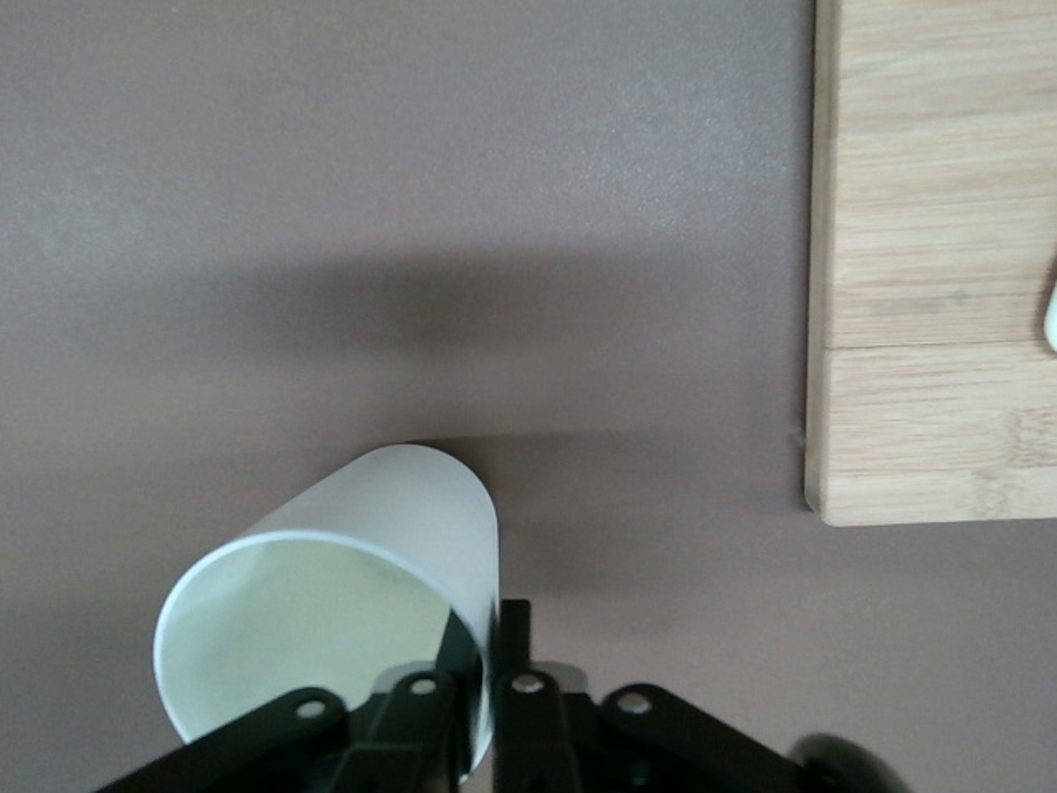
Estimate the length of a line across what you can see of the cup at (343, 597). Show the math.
Physical size ≈ 6.9 cm
Endpoints: (177, 583), (494, 610)
Apparent size = √((494 − 177)² + (610 − 583)²) = 318 px
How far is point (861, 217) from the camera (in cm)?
17.0
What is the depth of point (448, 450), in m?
0.207
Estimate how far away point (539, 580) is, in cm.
21.7
